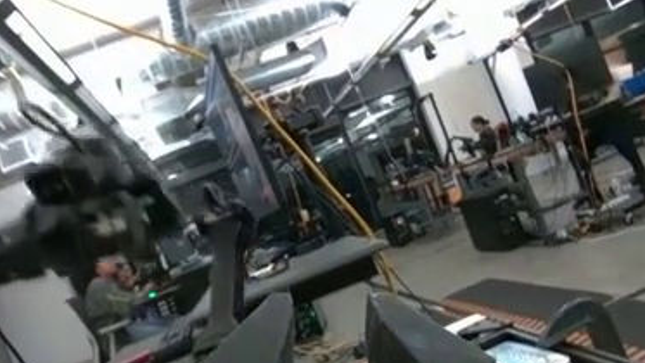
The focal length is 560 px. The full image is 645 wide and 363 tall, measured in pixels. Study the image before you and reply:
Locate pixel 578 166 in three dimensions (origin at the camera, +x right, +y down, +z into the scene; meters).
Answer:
(1.966, -0.105, 4.444)

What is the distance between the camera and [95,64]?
406.2 centimetres

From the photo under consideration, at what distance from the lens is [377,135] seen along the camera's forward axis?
5.523 m

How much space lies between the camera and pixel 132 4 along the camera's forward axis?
3958 millimetres

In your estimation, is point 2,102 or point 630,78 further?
point 630,78

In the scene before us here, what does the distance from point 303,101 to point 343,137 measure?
1.683 ft

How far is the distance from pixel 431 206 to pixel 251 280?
440.5 centimetres

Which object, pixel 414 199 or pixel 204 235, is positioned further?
pixel 414 199

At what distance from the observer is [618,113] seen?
14.131 feet

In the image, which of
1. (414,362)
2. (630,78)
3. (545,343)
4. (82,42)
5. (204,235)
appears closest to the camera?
(414,362)

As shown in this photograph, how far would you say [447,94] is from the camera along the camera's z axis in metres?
5.592

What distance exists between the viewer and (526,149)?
15.309 feet

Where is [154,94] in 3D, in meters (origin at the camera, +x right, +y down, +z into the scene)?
(-1.434, -0.739, 4.712)

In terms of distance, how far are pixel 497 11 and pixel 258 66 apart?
7.662 feet

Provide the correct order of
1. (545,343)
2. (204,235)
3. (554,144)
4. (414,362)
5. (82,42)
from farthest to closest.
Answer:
1. (554,144)
2. (82,42)
3. (204,235)
4. (545,343)
5. (414,362)

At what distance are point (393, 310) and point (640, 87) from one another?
5772mm

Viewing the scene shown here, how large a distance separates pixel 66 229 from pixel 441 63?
5388 mm

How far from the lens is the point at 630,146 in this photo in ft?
14.063

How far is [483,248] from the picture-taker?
16.239ft

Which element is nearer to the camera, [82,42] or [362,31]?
[82,42]

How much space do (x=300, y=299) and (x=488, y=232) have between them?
3883 millimetres

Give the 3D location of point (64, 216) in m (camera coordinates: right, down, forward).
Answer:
(-0.247, 0.034, 0.516)

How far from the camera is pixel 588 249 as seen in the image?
3936mm
